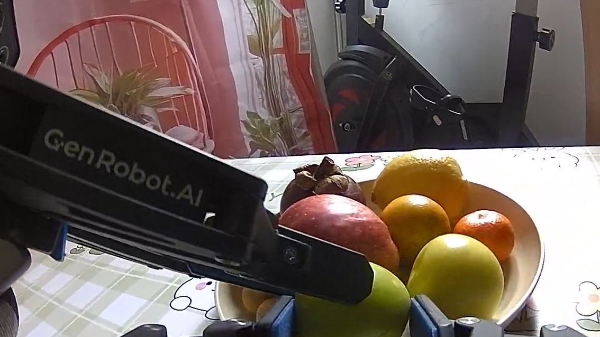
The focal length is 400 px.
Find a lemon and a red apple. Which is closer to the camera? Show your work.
Lemon: pixel (428, 174), depth ≈ 25.3 cm
Red apple: pixel (343, 221), depth ≈ 19.4 cm
Depths: 19.4 < 25.3
Closer to the camera: red apple
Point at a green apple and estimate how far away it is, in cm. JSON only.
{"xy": [334, 333], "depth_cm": 12.6}
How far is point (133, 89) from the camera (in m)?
0.691
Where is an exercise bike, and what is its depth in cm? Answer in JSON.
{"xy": [387, 104], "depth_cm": 119.4}
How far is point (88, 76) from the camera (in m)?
0.615
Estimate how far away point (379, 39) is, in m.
1.131
